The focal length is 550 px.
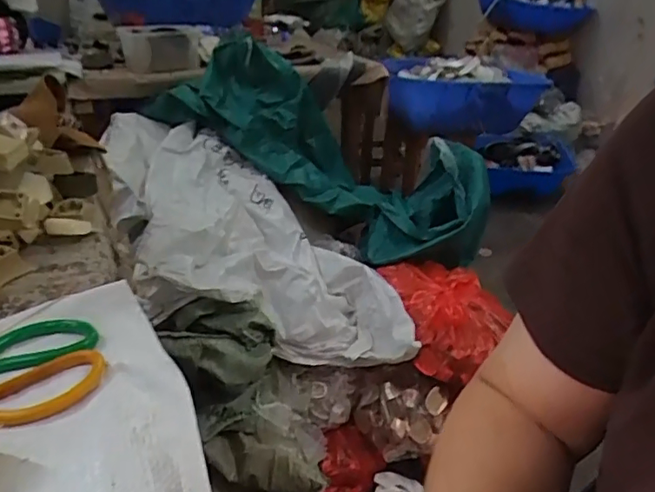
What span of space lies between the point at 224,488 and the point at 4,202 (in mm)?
632

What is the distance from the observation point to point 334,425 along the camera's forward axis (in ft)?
3.770

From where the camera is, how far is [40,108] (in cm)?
86.1

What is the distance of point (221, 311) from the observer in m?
0.948

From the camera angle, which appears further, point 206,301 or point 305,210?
point 305,210

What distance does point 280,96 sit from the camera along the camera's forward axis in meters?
1.414

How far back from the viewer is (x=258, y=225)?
1.205 meters

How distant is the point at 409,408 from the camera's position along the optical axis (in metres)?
1.118

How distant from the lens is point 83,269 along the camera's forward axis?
545mm

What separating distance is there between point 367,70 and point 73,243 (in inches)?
47.68

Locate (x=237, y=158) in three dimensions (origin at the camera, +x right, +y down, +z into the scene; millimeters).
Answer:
(-218, -212, 1338)

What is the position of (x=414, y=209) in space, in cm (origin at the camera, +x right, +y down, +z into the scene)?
(23.7, -9.8, 149.4)

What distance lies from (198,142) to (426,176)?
0.654 meters

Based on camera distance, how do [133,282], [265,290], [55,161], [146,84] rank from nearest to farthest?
[55,161], [133,282], [265,290], [146,84]

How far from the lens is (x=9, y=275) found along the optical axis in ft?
1.708

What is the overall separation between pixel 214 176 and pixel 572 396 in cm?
102.6

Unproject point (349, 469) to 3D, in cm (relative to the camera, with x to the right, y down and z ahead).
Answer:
(4.6, 46.4, 114.4)

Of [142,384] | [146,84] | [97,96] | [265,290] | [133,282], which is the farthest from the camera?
[146,84]

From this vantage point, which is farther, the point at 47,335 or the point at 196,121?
the point at 196,121

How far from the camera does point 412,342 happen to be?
3.490 ft

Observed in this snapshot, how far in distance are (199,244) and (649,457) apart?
0.861m

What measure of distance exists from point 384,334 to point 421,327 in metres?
0.083

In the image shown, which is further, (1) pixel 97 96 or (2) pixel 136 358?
(1) pixel 97 96
